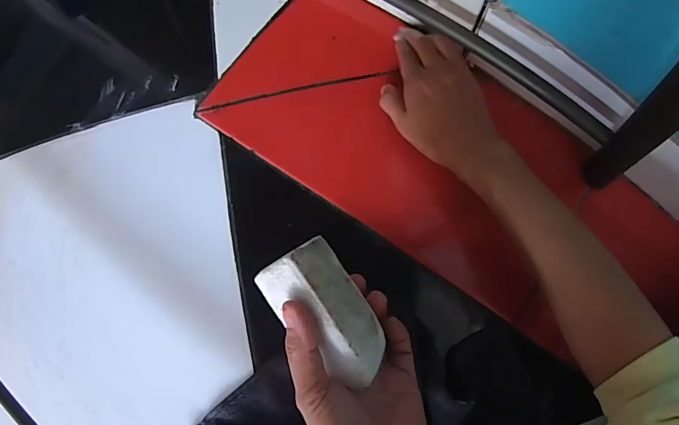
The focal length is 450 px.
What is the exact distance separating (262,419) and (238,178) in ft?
0.74

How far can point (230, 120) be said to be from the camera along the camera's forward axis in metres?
0.43

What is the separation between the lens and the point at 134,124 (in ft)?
1.44

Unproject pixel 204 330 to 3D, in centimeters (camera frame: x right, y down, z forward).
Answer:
(-12.5, 10.9, 39.2)

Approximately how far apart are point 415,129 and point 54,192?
0.40m

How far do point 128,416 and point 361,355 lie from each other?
28.4cm

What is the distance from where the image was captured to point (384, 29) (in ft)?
1.46

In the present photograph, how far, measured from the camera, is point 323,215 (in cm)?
41.5

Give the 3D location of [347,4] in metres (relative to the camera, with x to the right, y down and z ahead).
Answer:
(0.010, -0.229, 0.457)

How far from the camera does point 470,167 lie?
34.6cm

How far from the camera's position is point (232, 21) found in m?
0.46

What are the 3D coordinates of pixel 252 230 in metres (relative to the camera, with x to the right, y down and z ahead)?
(-0.081, 0.017, 0.413)

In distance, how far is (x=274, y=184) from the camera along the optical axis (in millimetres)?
424

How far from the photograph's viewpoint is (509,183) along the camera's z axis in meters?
0.33

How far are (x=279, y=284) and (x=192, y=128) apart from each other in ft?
0.80

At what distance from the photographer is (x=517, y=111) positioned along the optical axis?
433 mm
